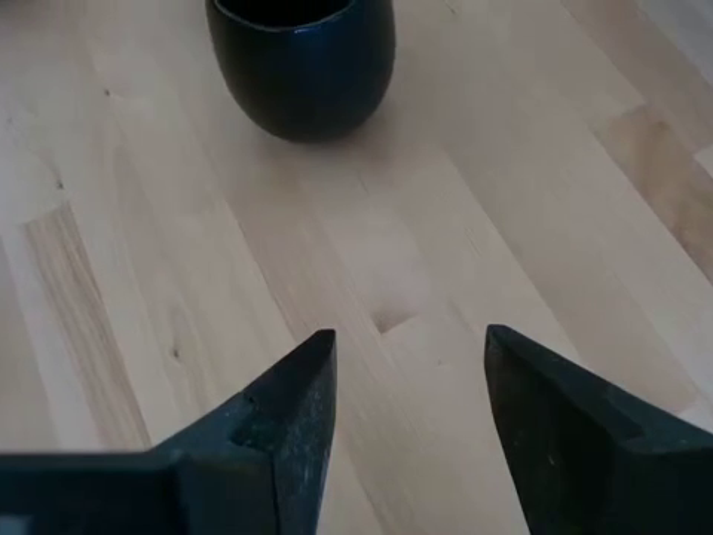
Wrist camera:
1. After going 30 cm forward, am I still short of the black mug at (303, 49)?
Nope
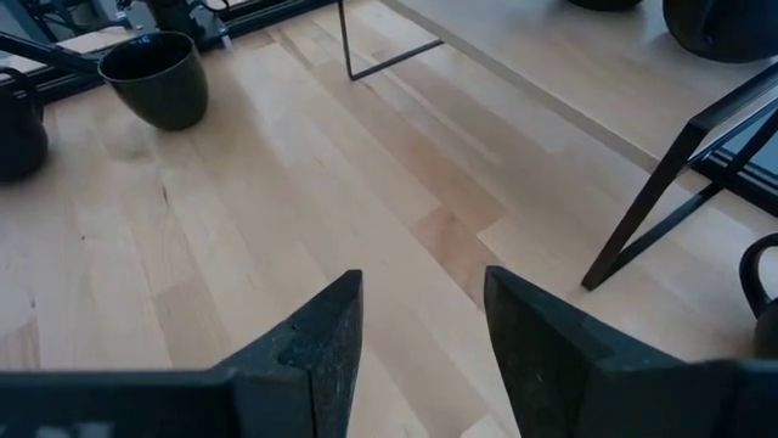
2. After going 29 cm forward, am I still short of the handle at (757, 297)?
Nope
